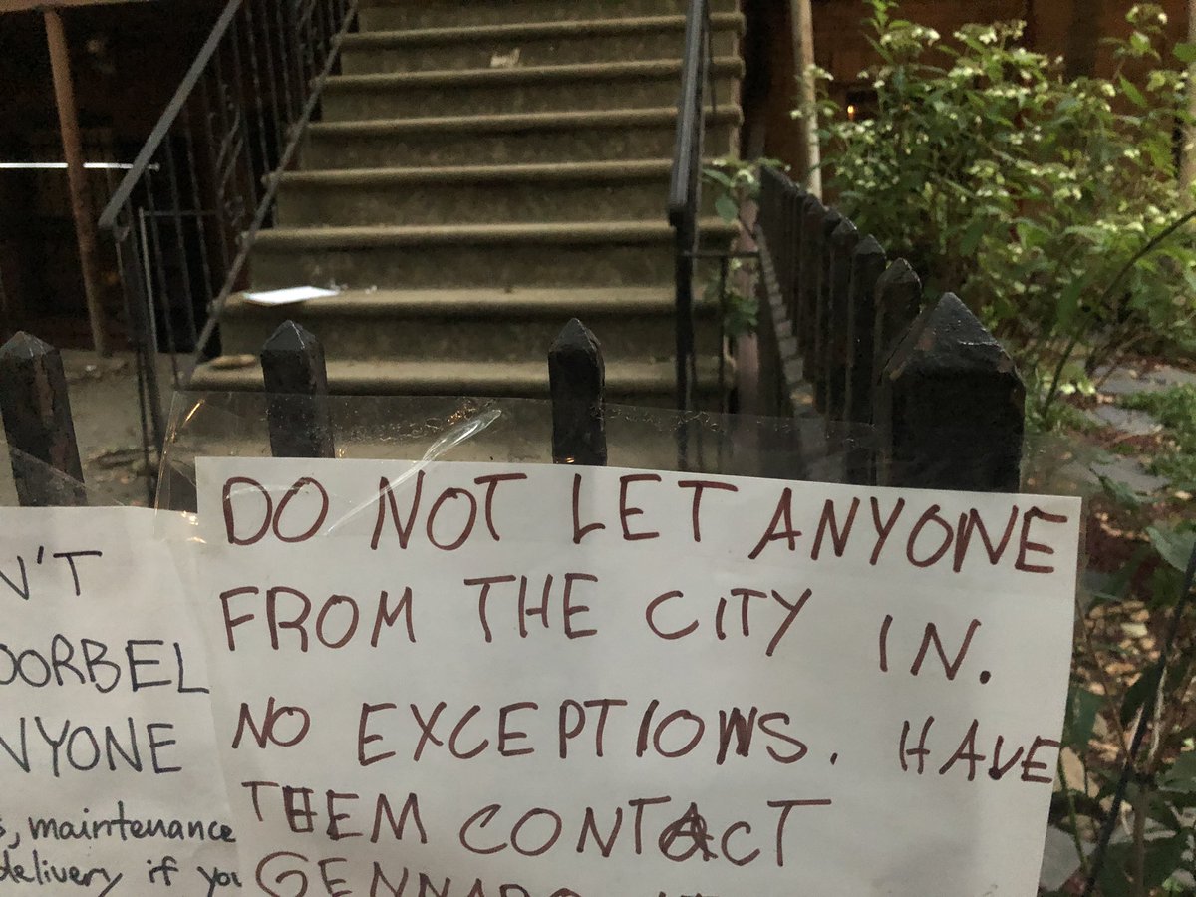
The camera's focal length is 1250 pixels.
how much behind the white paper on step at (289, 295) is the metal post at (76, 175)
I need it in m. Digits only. 1.2
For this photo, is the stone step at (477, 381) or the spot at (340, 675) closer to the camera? spot at (340, 675)
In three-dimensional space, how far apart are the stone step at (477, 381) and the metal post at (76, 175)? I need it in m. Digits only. 2.2
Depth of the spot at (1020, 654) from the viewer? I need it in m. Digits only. 1.3
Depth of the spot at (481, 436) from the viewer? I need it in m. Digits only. 1.4
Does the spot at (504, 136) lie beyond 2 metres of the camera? yes
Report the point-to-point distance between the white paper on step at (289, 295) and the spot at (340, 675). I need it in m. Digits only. 1.9
